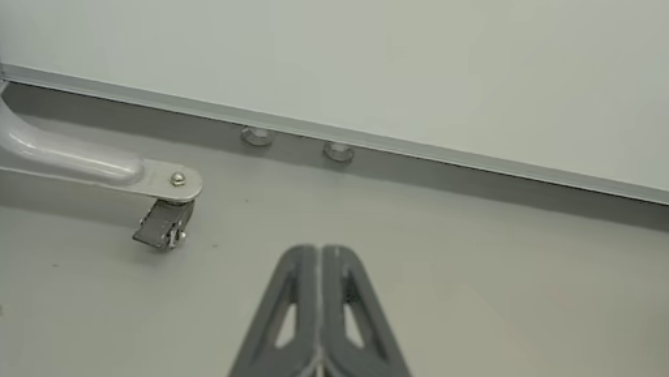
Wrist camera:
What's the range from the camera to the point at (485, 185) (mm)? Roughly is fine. 827
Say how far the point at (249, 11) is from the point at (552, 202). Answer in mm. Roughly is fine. 463
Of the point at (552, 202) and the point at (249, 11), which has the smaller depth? point at (249, 11)
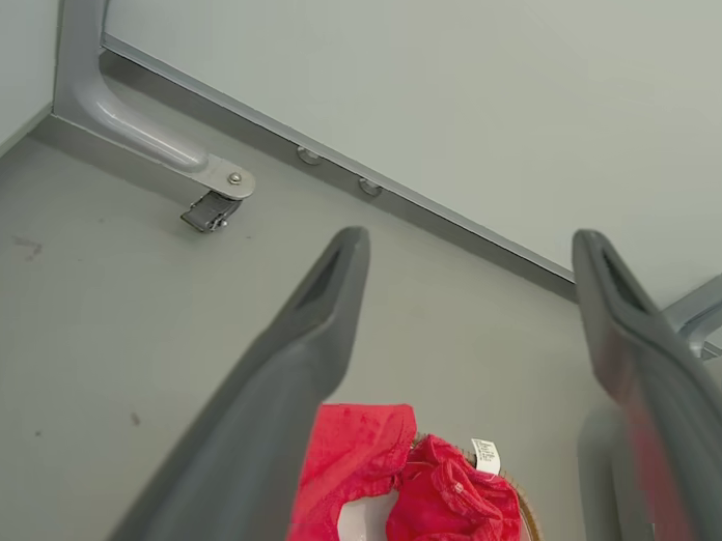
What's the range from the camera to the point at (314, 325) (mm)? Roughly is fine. 82
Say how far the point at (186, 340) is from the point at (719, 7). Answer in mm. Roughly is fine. 658
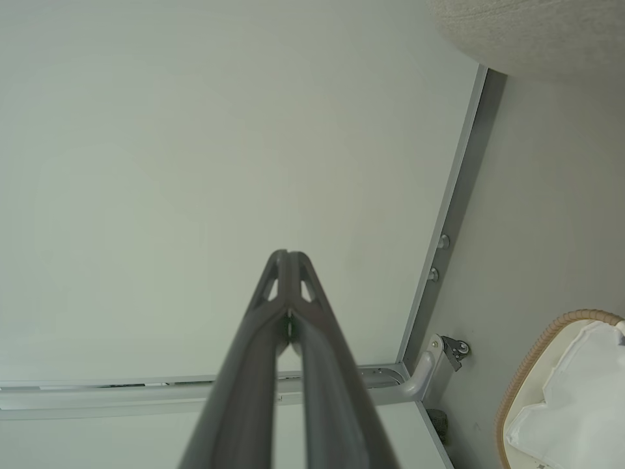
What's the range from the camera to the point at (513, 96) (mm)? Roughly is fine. 631
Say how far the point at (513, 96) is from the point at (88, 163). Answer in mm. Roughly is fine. 813
